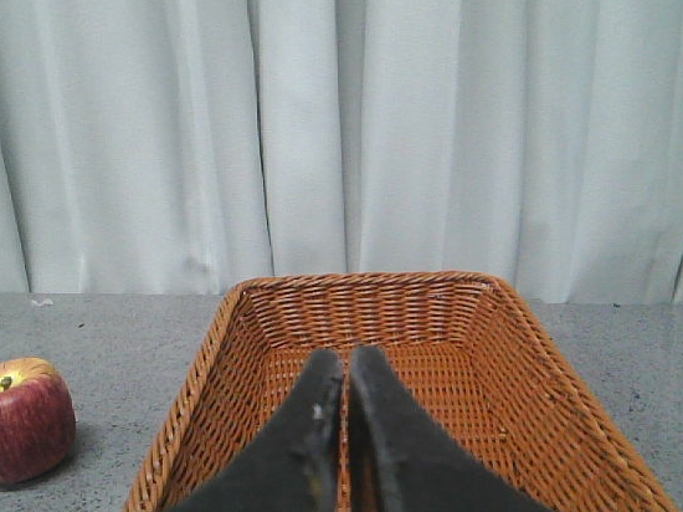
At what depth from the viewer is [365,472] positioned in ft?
0.272

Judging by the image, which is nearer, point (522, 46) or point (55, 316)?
point (522, 46)

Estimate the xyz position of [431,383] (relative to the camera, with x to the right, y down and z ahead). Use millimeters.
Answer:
(69, 98, 474)

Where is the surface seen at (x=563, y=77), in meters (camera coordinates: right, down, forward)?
(0.220, -0.177, 0.609)

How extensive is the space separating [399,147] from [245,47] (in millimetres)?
179

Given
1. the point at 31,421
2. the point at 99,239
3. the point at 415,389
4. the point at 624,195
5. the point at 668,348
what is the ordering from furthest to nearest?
the point at 99,239
the point at 624,195
the point at 668,348
the point at 415,389
the point at 31,421

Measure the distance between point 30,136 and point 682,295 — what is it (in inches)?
27.90

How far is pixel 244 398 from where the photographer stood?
436 mm

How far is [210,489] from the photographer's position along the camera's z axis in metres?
0.065

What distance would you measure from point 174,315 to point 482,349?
32.0 cm

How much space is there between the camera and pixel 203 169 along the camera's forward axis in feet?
2.074

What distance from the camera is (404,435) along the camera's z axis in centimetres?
7.9

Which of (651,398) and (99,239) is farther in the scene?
(99,239)

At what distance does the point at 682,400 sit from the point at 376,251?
313mm

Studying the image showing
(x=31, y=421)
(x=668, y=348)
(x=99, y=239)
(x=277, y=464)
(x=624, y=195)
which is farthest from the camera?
(x=99, y=239)

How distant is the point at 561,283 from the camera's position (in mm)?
660

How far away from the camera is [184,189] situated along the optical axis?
0.658 meters

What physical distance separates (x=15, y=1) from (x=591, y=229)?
2.029 ft

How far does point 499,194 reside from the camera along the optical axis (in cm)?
63.4

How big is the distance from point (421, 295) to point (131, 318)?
30.2cm

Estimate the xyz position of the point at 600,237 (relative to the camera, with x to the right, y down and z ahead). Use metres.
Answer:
(0.262, -0.018, 0.623)

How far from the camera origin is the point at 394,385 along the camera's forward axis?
0.309 feet

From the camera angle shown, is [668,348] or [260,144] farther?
[260,144]
